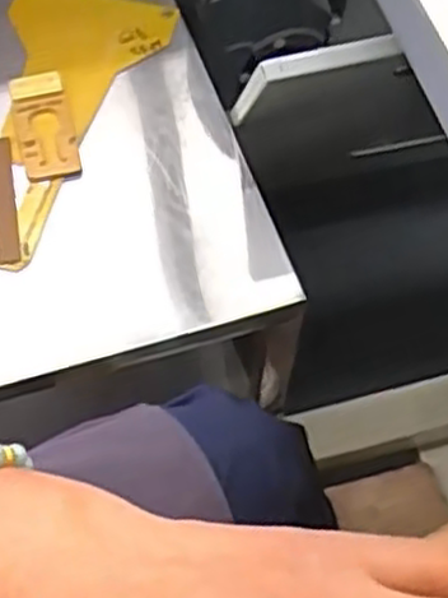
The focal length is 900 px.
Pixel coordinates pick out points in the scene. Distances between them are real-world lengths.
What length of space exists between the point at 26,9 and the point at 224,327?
403 millimetres

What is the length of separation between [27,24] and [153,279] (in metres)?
0.33

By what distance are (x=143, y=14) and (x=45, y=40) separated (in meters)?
0.10

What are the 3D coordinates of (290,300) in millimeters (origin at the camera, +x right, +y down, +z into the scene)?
(56, 1, 756)

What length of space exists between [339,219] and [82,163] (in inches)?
26.06

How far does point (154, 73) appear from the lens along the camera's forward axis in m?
0.88

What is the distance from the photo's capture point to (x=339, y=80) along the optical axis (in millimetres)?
746

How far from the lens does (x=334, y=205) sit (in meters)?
1.40

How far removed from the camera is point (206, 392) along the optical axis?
590 millimetres

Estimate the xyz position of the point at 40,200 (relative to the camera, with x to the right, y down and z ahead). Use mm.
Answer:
(-163, -87, 790)

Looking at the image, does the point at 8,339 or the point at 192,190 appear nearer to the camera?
the point at 8,339

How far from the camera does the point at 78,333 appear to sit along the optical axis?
0.73 m

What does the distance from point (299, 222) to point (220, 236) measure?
2.022ft

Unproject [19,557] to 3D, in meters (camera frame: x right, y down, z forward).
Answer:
(-0.056, 0.071, 0.246)

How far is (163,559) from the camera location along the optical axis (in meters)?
0.25

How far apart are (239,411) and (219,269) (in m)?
0.21

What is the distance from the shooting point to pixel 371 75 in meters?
0.75

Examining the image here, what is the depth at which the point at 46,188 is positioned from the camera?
2.626ft

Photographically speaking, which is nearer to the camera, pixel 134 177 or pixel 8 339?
pixel 8 339

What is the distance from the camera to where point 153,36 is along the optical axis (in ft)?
2.98
